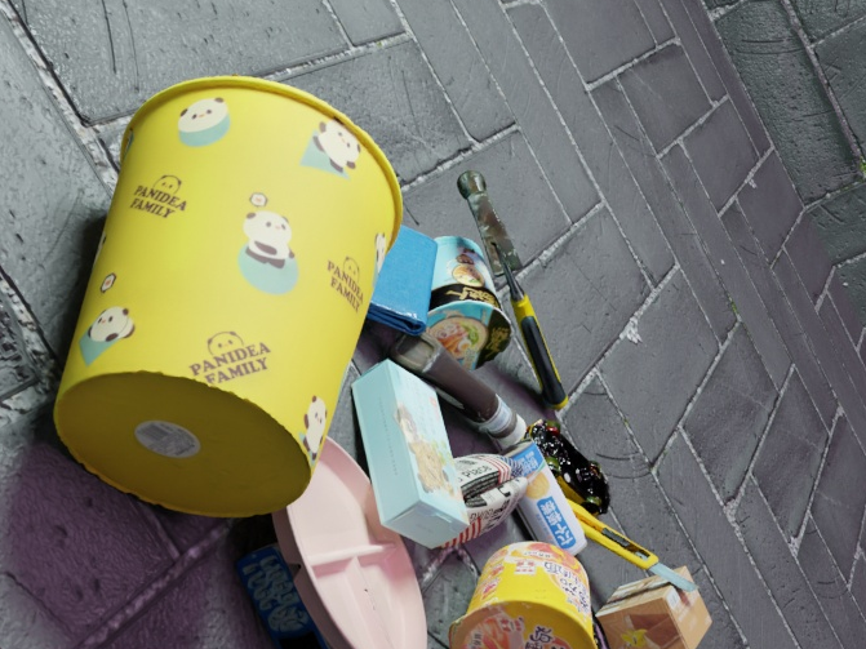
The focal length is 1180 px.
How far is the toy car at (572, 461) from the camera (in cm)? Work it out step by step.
Edges: (537, 421), (606, 513)
Physical size parallel to the image plane ~ 13.6 cm
Size in the image = sqrt((606 - 537)**2 + (513 - 421)**2) = 115 px
Distance = focal length * physical size / size in the image = 1180 * 13.6 / 115 = 139.5 cm
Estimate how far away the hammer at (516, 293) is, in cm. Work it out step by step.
Edges: (467, 170), (563, 409)
Physical size parallel to the image plane ~ 29.1 cm
Size in the image = sqrt((563 - 467)**2 + (409 - 170)**2) = 258 px
Distance = focal length * physical size / size in the image = 1180 * 29.1 / 258 = 133.1 cm
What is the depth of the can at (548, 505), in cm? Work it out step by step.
Edges: (529, 475), (573, 555)
Physical size parallel to the image plane ~ 10.2 cm
Size in the image = sqrt((573 - 529)**2 + (555 - 475)**2) = 91 px
Distance = focal length * physical size / size in the image = 1180 * 10.2 / 91 = 132.3 cm
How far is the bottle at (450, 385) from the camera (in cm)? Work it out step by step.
Edges: (398, 337), (522, 439)
Physical size parallel to the image plane ~ 17.0 cm
Size in the image = sqrt((522 - 398)**2 + (439 - 337)**2) = 161 px
Distance = focal length * physical size / size in the image = 1180 * 17.0 / 161 = 124.6 cm
